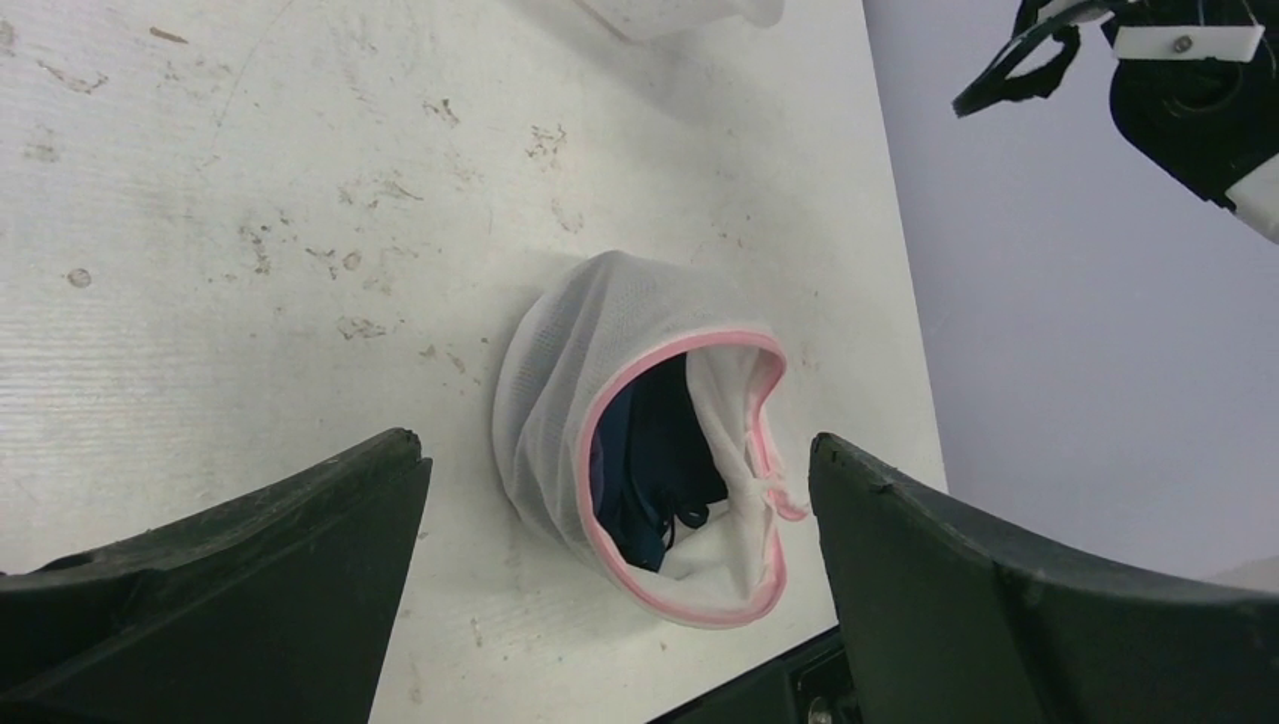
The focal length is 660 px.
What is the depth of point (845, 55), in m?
0.73
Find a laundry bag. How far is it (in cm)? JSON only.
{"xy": [646, 361], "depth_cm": 23.6}
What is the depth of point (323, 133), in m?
0.30
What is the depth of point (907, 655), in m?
0.09
